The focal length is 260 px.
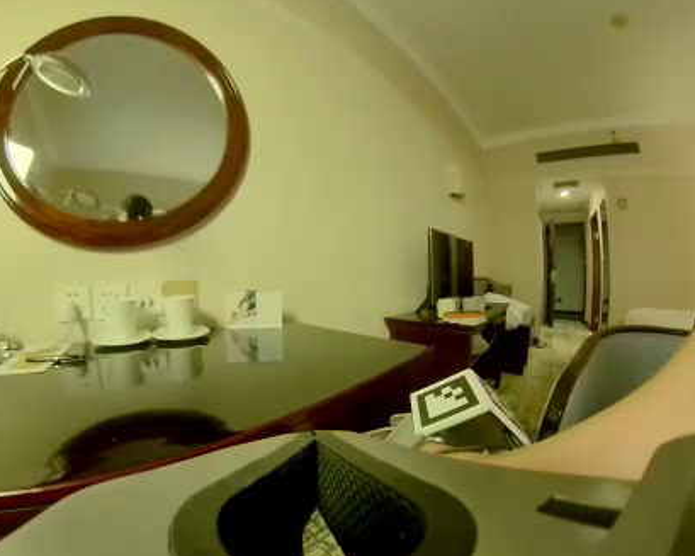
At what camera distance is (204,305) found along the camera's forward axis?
68.5 cm

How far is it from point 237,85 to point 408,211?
1.142 meters

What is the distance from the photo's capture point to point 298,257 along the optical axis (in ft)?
3.127

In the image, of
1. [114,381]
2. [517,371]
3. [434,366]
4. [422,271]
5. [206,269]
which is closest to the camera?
[114,381]

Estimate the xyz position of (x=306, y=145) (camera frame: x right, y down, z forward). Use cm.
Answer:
(-15.6, -55.2, 101.0)

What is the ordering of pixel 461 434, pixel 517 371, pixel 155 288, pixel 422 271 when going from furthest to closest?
pixel 517 371
pixel 422 271
pixel 155 288
pixel 461 434

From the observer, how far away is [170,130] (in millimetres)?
616

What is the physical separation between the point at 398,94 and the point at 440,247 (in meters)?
1.106

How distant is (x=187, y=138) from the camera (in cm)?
65.6

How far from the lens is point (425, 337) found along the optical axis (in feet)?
3.965

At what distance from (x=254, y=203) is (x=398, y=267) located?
89.6cm

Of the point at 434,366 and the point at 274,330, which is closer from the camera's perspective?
the point at 274,330

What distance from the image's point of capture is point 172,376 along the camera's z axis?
313 millimetres

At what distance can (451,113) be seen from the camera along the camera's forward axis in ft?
8.025

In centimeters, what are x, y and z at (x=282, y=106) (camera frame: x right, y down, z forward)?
(-23.7, -69.6, 92.8)

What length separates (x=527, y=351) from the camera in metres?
2.122

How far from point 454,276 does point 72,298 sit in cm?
183.0

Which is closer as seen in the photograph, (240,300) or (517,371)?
(240,300)

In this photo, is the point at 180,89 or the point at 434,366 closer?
the point at 180,89

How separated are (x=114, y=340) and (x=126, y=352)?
7.5 cm

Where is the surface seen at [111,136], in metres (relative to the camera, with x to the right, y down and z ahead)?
(-0.617, -0.410, 0.488)

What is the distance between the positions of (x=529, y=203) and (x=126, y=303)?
4049mm

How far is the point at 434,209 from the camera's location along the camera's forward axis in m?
1.884
